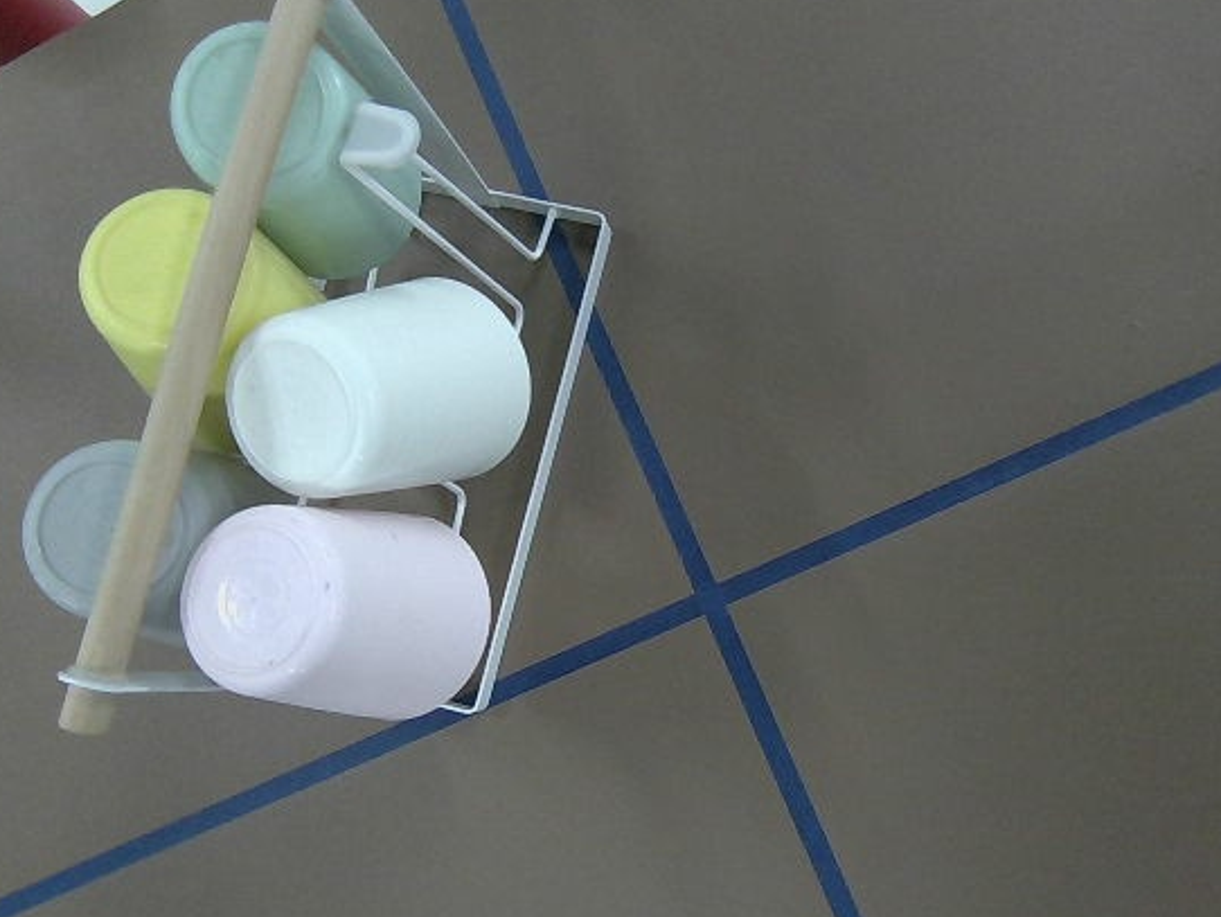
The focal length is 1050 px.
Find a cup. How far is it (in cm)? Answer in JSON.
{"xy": [352, 613], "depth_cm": 30.9}
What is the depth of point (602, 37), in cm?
48.6
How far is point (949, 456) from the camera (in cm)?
44.0
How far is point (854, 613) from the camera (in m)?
0.439
